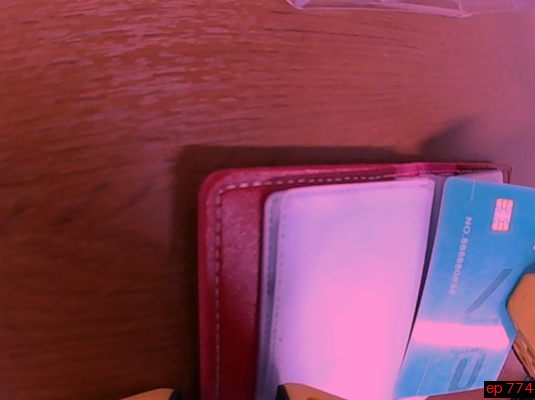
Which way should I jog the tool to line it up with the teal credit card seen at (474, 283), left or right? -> right
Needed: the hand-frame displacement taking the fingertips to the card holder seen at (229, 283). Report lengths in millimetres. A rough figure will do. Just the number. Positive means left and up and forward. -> 3, 33, 5
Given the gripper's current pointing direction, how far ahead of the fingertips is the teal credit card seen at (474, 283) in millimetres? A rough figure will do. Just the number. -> 20
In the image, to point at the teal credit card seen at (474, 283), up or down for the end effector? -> up
